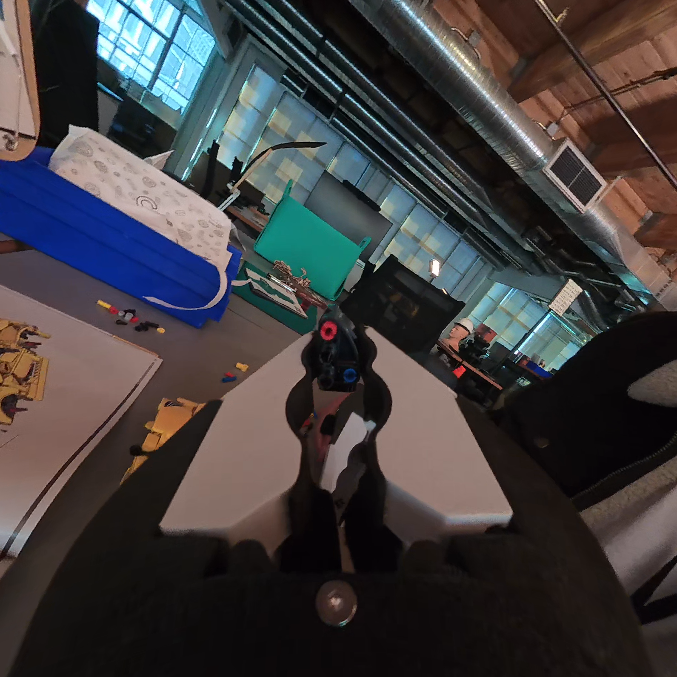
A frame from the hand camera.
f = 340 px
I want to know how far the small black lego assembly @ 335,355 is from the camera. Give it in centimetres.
Close to 12.2 centimetres.
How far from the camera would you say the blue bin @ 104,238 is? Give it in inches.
The depth is 18.0 inches.
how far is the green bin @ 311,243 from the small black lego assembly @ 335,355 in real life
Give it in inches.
It's about 54.7 inches.
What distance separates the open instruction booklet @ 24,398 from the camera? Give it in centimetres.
Close to 24.9 centimetres.
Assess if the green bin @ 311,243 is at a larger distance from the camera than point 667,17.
Nope.
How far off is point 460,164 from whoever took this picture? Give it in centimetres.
The camera is 504.0 centimetres from point 460,164.
